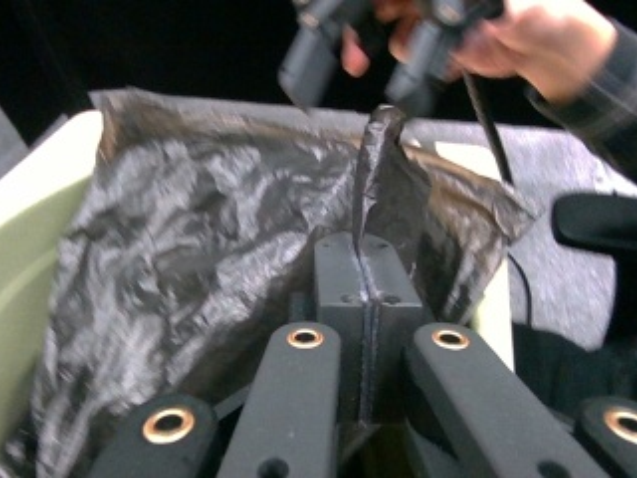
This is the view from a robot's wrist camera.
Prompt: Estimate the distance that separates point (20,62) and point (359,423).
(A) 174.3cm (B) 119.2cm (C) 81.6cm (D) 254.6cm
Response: (A) 174.3cm

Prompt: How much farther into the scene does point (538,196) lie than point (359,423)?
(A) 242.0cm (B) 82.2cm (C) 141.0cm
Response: (C) 141.0cm

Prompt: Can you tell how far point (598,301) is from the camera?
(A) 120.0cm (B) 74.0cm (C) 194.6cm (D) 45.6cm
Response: (A) 120.0cm

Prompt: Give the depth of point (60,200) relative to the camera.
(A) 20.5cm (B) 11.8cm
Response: (A) 20.5cm

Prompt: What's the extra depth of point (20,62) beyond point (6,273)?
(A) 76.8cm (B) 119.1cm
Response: (B) 119.1cm

